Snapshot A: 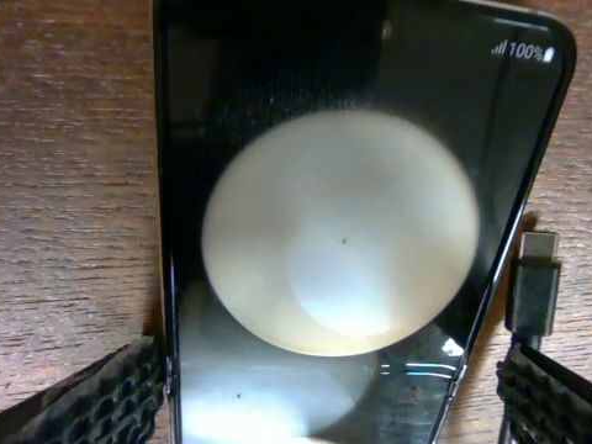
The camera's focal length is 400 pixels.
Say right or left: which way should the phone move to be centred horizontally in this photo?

Left.

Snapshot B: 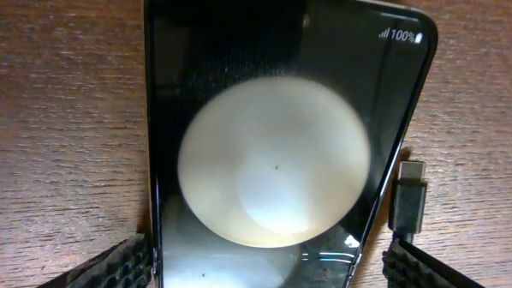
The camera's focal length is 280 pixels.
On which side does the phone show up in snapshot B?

Right.

